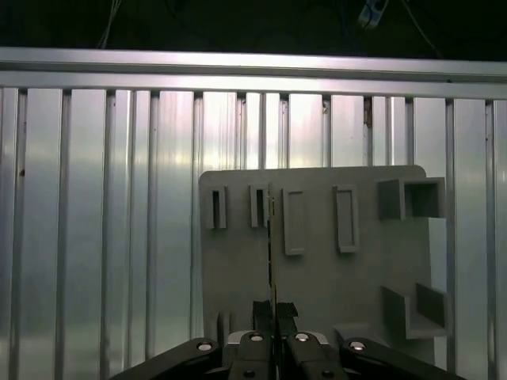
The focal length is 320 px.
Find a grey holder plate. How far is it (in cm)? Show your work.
Position in the image: (351, 245)
Opposite edges: (203, 269), (429, 263)
Span in pixels = sqrt((429 - 203)**2 + (269 - 263)**2) = 226 px
Physical span ~ 20.3 cm
Distance = focal length * physical span / span in pixels = 320 * 20.3 / 226 = 28.7 cm
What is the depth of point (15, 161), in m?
0.28
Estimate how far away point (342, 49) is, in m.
1.12
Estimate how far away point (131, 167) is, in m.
0.29
